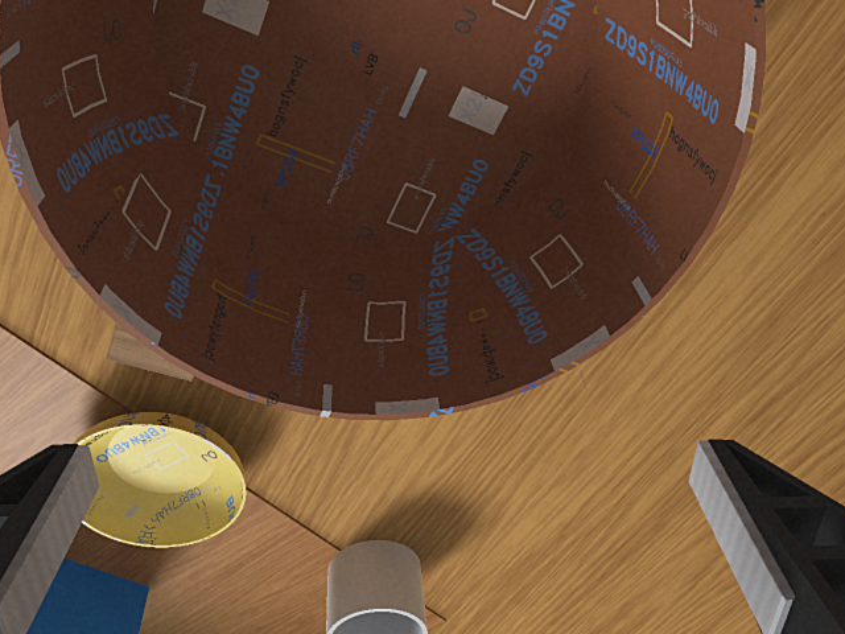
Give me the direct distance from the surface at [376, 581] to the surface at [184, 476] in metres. 0.123
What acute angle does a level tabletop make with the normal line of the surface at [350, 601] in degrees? 0
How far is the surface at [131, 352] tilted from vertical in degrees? 90
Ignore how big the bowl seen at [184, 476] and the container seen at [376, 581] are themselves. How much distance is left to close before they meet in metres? 0.080
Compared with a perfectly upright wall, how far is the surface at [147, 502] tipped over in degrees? 58
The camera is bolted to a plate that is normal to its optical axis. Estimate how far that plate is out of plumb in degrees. 54
